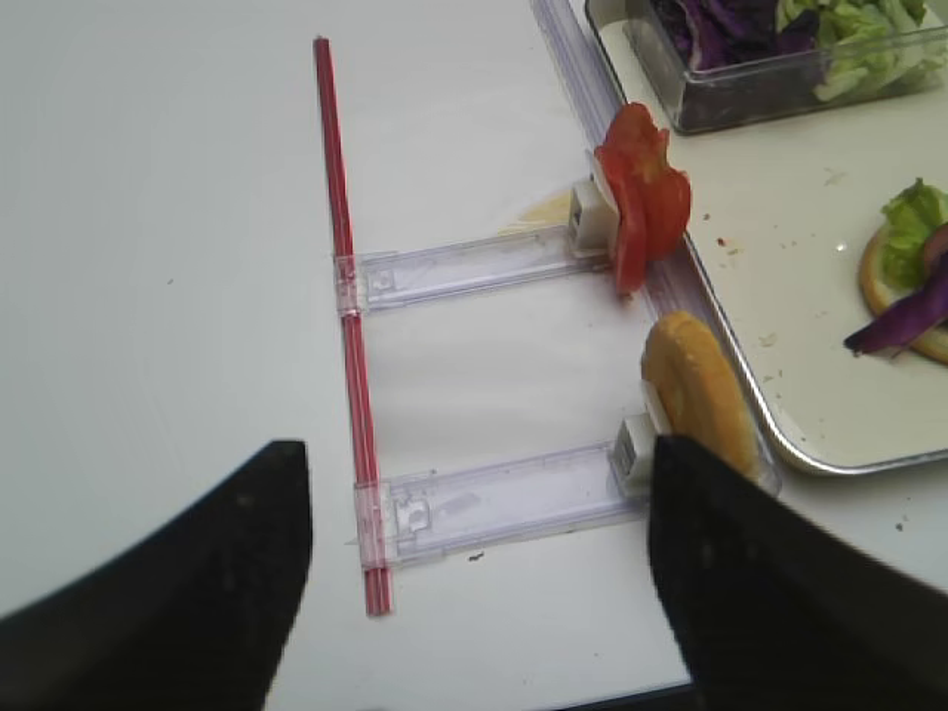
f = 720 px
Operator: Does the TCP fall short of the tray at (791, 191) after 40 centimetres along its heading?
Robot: No.
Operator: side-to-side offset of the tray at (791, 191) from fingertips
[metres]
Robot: Something like 0.185 metres to the right.
